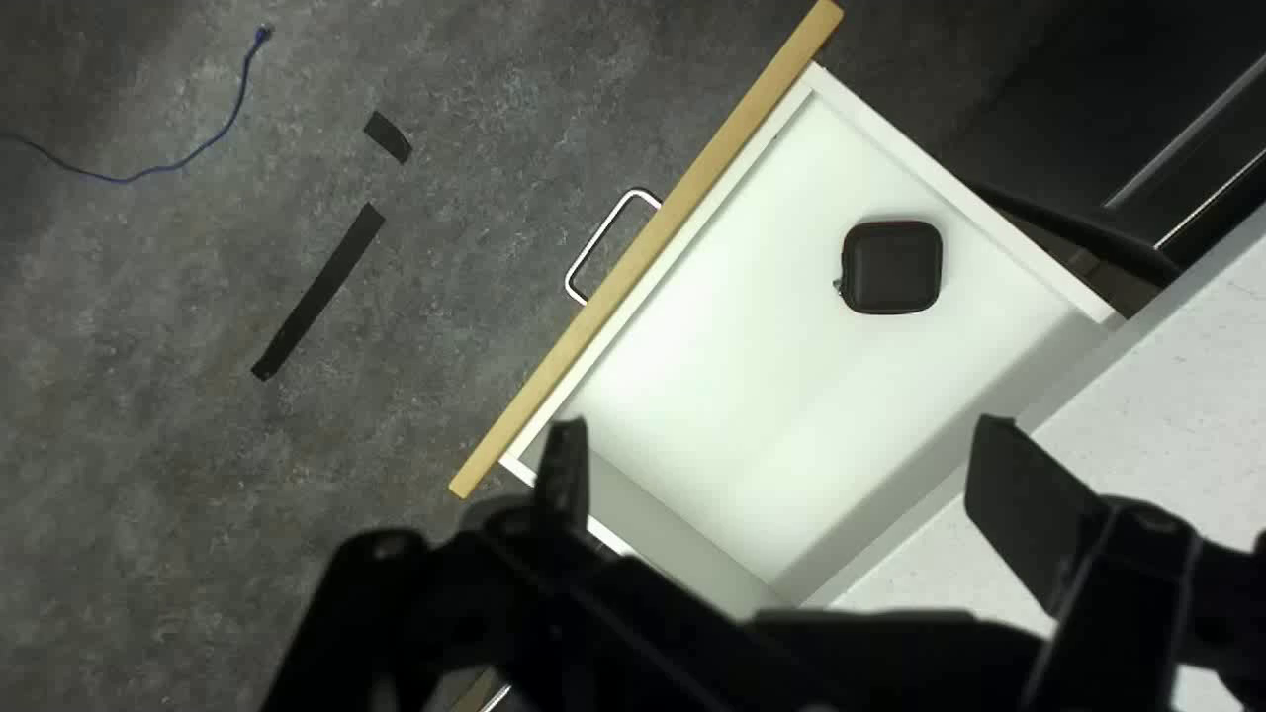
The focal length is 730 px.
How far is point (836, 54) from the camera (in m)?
1.185
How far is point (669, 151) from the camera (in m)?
1.281
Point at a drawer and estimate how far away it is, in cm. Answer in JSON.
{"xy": [752, 376], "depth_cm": 63.3}
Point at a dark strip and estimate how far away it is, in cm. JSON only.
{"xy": [317, 293], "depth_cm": 149.4}
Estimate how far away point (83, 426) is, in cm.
168.8
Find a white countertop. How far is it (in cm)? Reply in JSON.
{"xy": [1177, 414], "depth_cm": 45.1}
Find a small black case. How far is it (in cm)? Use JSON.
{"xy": [892, 268], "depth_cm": 56.1}
